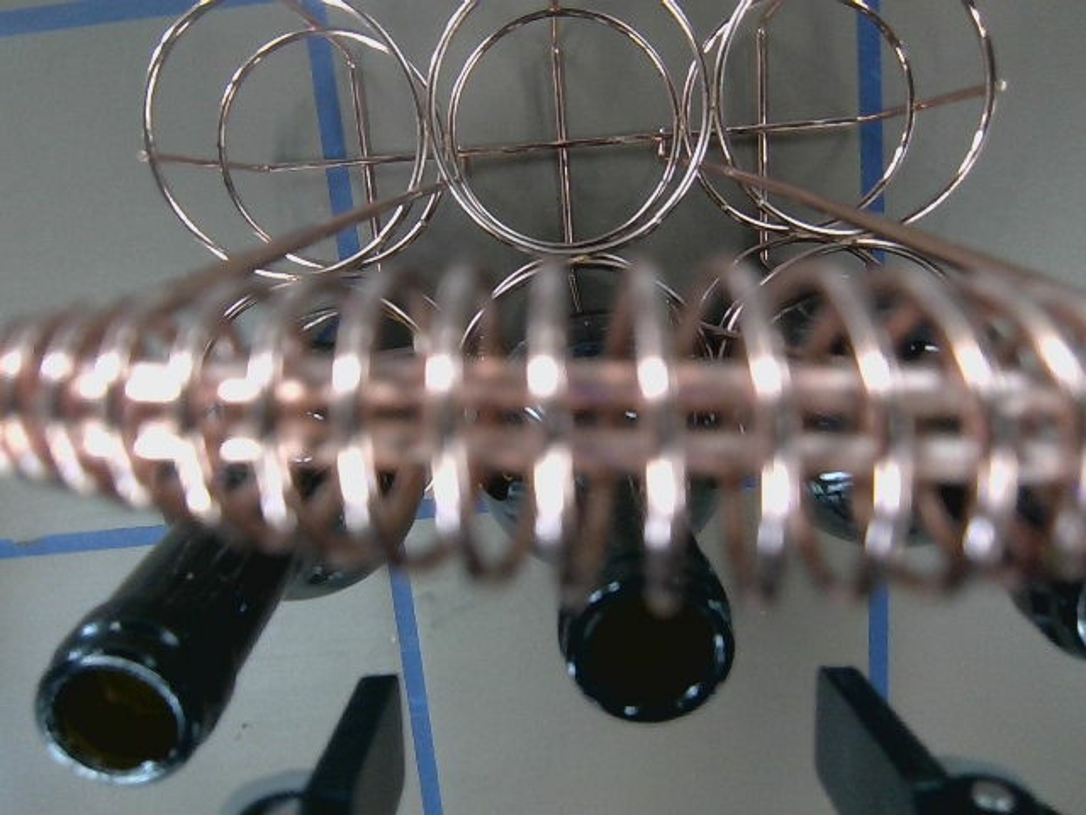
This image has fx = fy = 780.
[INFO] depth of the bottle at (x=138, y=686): 124 mm
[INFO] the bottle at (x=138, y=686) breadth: 26 mm
